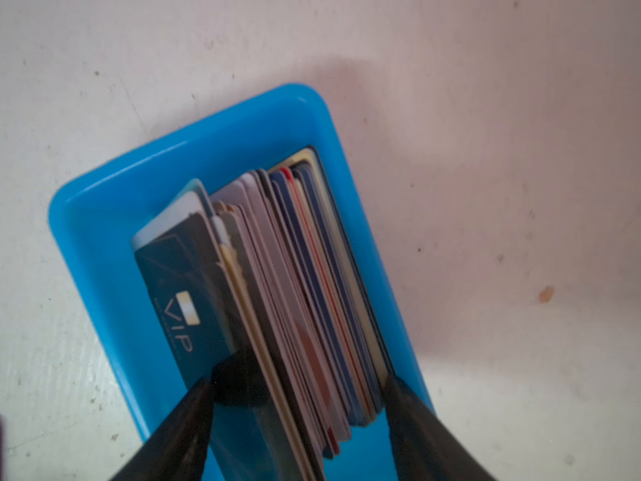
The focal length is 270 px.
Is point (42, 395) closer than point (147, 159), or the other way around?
point (147, 159)

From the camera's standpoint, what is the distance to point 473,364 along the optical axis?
13.5 cm

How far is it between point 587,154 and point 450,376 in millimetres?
112

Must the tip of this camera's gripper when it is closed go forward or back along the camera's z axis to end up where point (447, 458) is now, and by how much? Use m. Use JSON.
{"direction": "back", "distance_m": 0.031}

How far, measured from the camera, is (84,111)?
0.375ft

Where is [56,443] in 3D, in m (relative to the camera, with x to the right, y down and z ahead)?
(-0.134, 0.097, 0.125)

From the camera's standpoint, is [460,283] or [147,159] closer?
[147,159]

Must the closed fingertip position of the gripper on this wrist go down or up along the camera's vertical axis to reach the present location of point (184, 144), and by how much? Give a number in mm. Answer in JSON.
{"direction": "up", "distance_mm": 81}

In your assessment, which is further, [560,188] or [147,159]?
[560,188]

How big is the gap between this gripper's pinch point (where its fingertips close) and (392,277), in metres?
0.07

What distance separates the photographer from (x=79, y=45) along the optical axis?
0.369ft

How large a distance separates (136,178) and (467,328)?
0.501ft

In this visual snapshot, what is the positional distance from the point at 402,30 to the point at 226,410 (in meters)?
0.16

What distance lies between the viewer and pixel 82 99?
0.11 m

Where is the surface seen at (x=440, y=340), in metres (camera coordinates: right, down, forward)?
(0.056, 0.044, 0.133)

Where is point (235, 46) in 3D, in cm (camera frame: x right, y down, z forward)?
(-3.9, -8.2, 11.7)

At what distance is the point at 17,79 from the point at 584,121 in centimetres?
25.8

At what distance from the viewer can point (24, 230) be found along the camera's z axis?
0.12 meters

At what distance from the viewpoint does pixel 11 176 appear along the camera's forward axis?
0.374ft

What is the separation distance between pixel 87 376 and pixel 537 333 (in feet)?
0.71

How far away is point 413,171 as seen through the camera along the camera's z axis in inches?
5.00

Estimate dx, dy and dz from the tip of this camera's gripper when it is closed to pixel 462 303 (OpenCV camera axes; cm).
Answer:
(7.6, -2.2, 3.9)

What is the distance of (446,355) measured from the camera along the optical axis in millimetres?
134

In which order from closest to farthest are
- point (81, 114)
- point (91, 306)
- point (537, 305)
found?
1. point (91, 306)
2. point (81, 114)
3. point (537, 305)

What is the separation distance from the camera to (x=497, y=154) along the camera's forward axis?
0.13 m

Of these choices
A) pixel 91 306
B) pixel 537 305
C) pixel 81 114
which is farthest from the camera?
pixel 537 305

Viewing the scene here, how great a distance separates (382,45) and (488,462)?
190 mm
